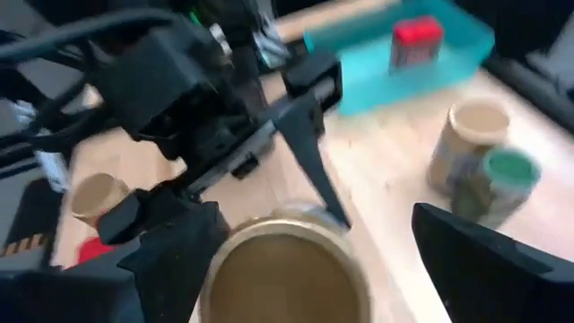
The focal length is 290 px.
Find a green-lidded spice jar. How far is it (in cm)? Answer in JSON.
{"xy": [495, 191], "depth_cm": 26.1}
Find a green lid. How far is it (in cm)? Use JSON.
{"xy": [511, 170], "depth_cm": 25.3}
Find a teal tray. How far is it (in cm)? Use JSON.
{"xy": [357, 37], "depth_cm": 56.0}
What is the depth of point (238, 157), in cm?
18.8
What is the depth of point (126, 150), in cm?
51.4
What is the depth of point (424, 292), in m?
0.304
